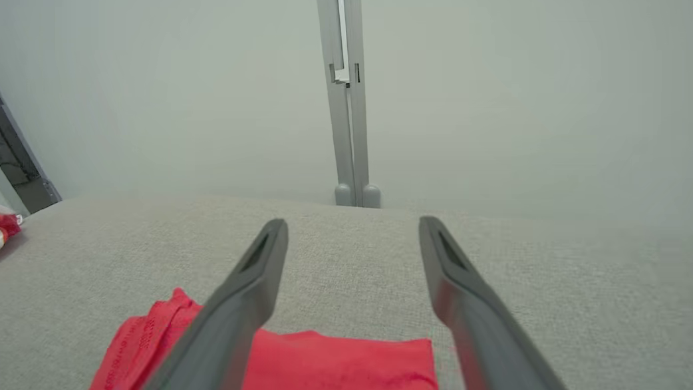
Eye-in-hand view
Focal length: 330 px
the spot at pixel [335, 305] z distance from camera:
280 millimetres
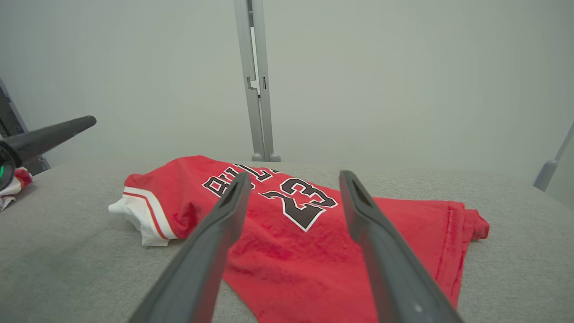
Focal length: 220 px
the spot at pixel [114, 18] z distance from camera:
666 millimetres
